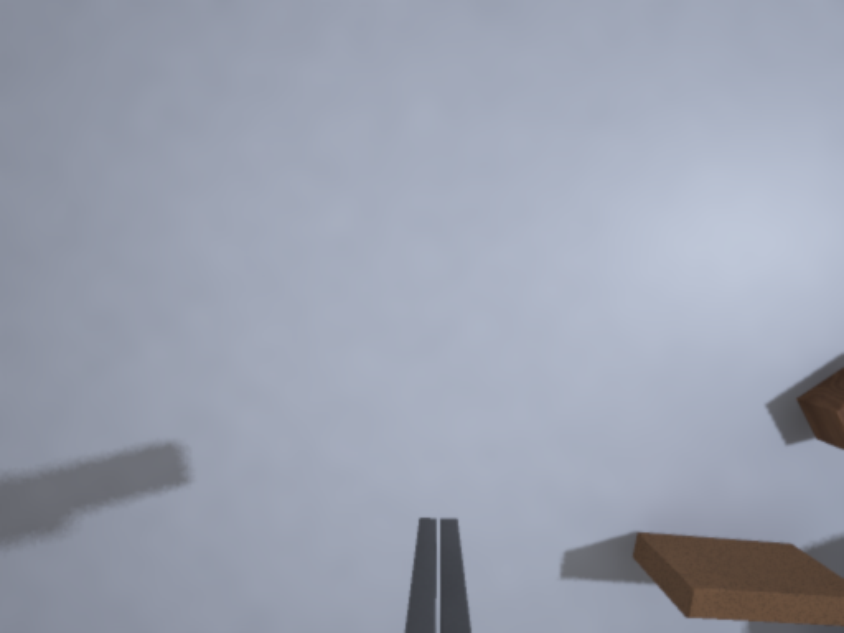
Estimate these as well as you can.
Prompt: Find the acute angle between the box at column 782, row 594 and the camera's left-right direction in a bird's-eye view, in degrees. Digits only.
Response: 8

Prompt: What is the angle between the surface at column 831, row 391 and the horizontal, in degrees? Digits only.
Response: 90

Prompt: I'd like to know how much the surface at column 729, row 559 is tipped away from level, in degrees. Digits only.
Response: 90

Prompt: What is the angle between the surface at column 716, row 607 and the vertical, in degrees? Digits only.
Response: 90

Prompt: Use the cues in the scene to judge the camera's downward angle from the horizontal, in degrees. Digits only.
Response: 81

